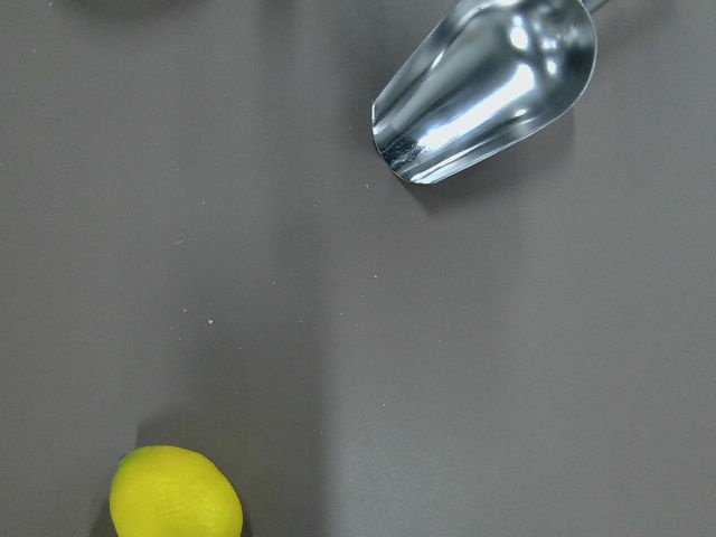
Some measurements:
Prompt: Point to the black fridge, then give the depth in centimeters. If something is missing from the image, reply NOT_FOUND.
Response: NOT_FOUND

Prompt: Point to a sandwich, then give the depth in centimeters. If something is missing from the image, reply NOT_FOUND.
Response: NOT_FOUND

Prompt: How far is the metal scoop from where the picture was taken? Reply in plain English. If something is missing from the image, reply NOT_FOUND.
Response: About 33.4 centimeters.

